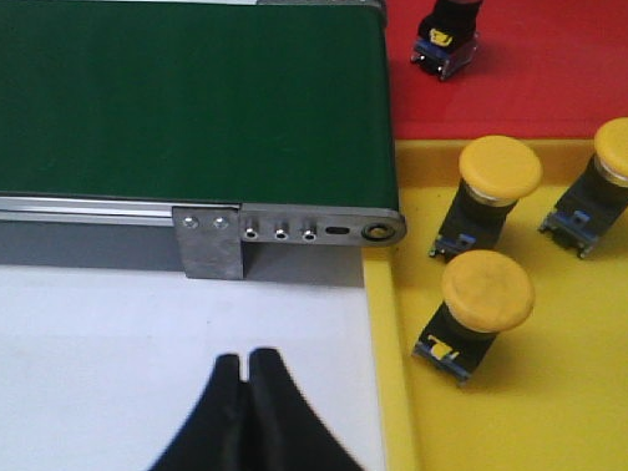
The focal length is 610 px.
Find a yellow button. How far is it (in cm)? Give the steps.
Location: (489, 290)
Opposite edges: (442, 291), (533, 291)
Apparent span = 533 - 442 = 91 px
Real span ~ 3.7 cm
Distance from the camera = focal length * real span / apparent span = 610 * 3.7 / 91 = 24.8 cm
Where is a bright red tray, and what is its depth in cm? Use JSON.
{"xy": [558, 66], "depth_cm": 43.2}
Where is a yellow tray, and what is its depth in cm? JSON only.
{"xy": [527, 455], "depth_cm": 29.5}
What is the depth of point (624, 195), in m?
0.31
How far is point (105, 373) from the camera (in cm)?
32.9
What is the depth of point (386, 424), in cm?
27.8
